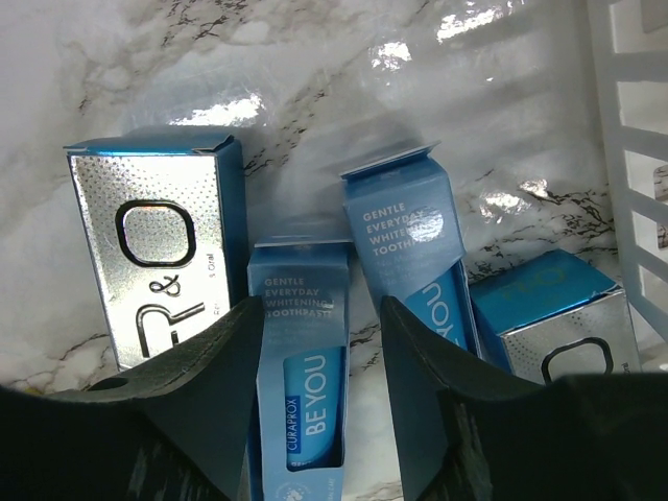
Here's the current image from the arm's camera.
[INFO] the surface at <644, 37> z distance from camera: 14.3 centimetres
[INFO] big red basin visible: Nope
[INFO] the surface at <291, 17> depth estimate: 14.6 centimetres
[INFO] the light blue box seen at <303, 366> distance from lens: 17.3 centimetres
